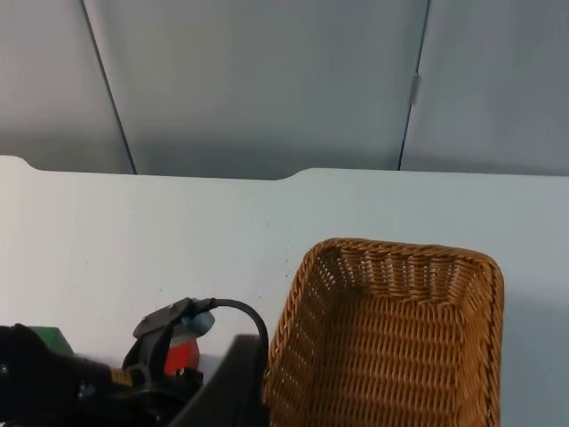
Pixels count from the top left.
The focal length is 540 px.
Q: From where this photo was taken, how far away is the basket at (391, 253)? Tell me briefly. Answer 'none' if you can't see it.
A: The camera depth at the basket at (391, 253) is 20.9 inches.
